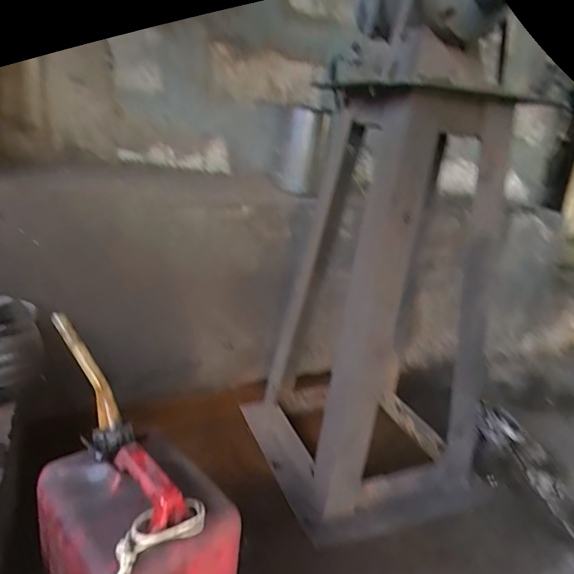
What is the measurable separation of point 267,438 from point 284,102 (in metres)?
0.85

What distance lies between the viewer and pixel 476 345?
91.7 cm

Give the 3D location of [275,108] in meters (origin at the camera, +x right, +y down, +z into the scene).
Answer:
(-0.030, -0.472, 1.218)

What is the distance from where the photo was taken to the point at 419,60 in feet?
2.31

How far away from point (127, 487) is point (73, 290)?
685 mm

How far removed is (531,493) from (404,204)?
0.73 metres

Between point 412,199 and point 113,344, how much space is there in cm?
95.2

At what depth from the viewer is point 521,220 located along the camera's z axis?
4.647 ft

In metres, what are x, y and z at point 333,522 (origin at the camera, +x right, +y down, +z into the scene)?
(0.083, 0.417, 0.817)

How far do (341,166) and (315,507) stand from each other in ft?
2.06

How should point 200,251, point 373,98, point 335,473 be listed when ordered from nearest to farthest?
point 373,98 → point 335,473 → point 200,251

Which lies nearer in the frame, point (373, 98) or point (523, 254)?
point (373, 98)

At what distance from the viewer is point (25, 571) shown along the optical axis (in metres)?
0.68

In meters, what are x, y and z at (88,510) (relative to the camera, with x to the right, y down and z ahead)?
(-0.248, 0.279, 0.577)

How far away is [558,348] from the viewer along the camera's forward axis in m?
1.74

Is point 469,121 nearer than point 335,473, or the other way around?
point 469,121

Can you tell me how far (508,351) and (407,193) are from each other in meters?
1.08

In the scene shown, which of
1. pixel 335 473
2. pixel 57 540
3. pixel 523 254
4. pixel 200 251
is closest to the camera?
pixel 57 540

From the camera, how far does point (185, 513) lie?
0.55 meters

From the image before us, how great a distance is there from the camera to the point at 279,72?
1187mm

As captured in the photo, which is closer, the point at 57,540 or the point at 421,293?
the point at 57,540

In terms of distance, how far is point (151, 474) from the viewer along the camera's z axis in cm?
57.5

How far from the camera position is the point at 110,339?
4.280 feet
